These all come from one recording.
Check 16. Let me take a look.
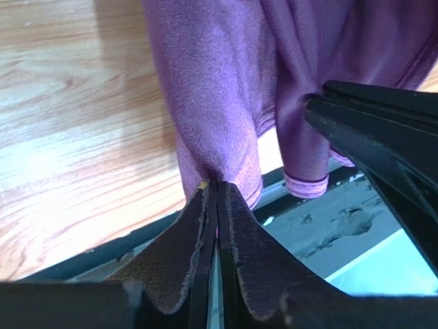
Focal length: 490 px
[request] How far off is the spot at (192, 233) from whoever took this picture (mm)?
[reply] Approximately 102 mm.
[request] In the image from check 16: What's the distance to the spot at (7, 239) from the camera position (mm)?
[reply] Approximately 166 mm.
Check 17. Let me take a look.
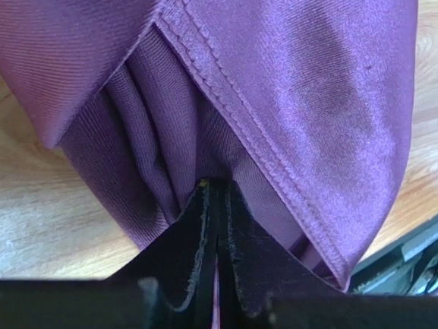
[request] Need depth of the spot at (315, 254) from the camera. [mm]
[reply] Approximately 160 mm.
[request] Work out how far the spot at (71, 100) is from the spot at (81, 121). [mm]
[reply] Approximately 14 mm.
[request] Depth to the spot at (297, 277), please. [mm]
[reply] Approximately 81 mm.
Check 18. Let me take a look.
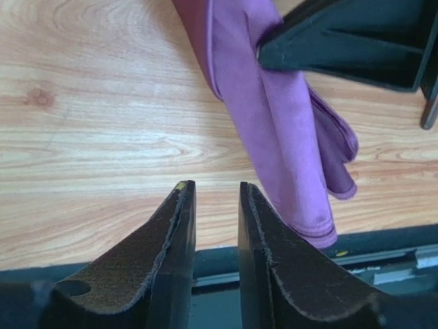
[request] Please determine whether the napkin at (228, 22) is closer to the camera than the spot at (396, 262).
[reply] Yes.
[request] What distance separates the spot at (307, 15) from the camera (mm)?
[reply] Approximately 234 mm.
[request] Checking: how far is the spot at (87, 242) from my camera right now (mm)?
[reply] Approximately 339 mm.
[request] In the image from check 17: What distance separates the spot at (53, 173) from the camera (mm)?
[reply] Approximately 114 mm.
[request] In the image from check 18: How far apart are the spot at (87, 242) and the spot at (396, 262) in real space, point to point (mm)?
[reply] Approximately 310 mm.
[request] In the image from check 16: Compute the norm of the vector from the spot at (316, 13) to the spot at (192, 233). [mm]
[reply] Approximately 93 mm.
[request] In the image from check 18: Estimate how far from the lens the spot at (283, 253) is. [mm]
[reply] Approximately 93 mm.
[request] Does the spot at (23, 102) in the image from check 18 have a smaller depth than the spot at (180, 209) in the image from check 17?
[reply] No.
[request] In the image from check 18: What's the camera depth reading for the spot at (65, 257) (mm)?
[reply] Approximately 337 mm.
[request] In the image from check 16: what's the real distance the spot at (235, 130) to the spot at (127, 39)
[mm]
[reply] Approximately 42 mm.
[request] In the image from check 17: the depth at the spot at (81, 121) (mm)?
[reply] Approximately 107 mm.
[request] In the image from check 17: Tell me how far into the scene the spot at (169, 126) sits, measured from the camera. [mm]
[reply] Approximately 119 mm.
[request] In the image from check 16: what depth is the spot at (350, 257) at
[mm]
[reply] Approximately 406 mm.
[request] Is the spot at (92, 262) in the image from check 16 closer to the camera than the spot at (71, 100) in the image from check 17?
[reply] No.
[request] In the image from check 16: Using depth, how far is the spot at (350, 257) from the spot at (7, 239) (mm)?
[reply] Approximately 303 mm.
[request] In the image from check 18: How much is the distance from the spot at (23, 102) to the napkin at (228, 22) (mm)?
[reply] Approximately 129 mm.
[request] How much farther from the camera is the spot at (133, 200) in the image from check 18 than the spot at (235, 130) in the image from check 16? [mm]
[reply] 197 mm.
